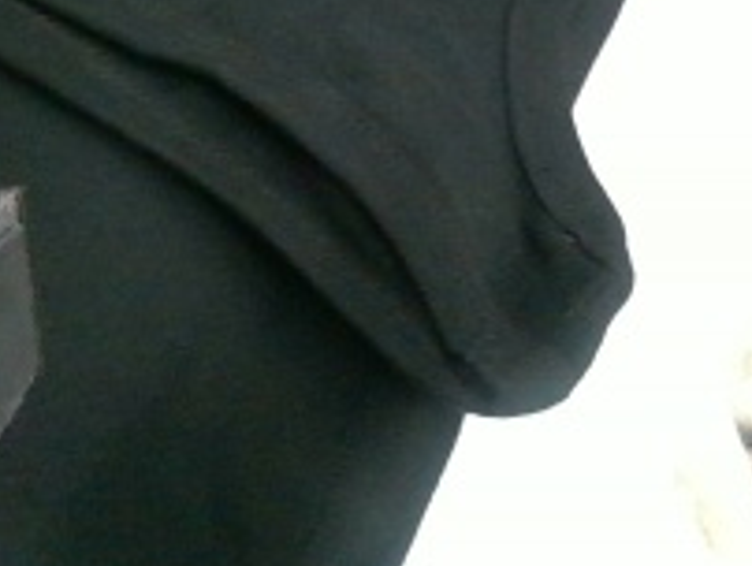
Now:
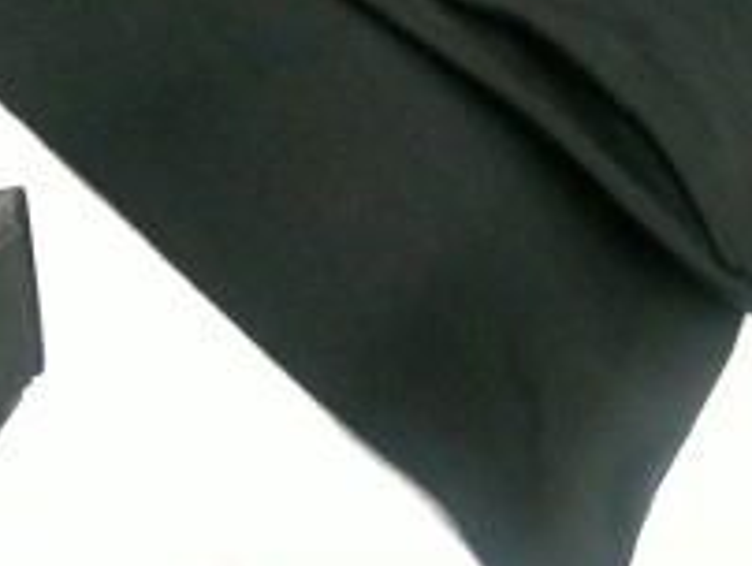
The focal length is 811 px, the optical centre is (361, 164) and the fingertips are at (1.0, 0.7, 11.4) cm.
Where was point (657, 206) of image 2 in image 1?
[372, 283]
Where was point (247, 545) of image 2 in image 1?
out of view
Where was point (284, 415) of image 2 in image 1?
out of view
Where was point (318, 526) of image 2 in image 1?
out of view
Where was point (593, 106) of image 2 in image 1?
[300, 167]
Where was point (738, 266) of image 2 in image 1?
[459, 348]
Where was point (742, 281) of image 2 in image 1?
[459, 371]
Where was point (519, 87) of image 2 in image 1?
[214, 153]
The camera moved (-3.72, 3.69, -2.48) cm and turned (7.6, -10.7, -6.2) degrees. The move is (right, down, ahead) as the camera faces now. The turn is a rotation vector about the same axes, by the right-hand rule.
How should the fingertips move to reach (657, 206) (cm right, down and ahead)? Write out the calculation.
Match in image 1: (372, 283)
Lens distortion: small
With the camera's turn undone = (372, 283) rotated by (-7.6, 10.7, 6.2) degrees = (508, 408)
Parallax in y = 408 - 206 = 202 px
Pixels from centre = 408 - 164 = 244 px
Depth = (focal length · move down - pixels from centre · move ahead) / parallax = (811 · 3.69 - 244 · (-2.48)) / 202 = (2992.59 - (-605.12)) / 202 = 3597.71 / 202 = 17.8 cm
Right of the camera = (x - centre x) · depth / focal length = (657 - 361) · 17.8 / 811 = 6.5 cm
Down from the camera = (y - centre y) · depth / focal length = (206 - 164) · 17.8 / 811 = 0.9 cm
From the fingertips = (right, down, depth) - fingertips = (6.5, 0.9, 17.8) - (1.0, 0.7, 11.4) = (5.5, 0.2, 6.4) cm
Between the fingers? no
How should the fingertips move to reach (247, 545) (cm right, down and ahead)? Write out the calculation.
Match in image 1: out of view, so can't triangulate
Estimated depth ≈ 13.8 cm
Right of the camera = (x - centre x) · depth / focal length = (247 - 361) · 13.8 / 811 = -1.9 cm
Down from the camera = (y - centre y) · depth / focal length = (545 - 164) · 13.8 / 811 = 6.5 cm
From the fingertips = (right, down, depth) - fingertips = (-1.9, 6.5, 13.8) - (1.0, 0.7, 11.4) = (-2.9, 5.8, 2.4) cm
Between the fingers? no
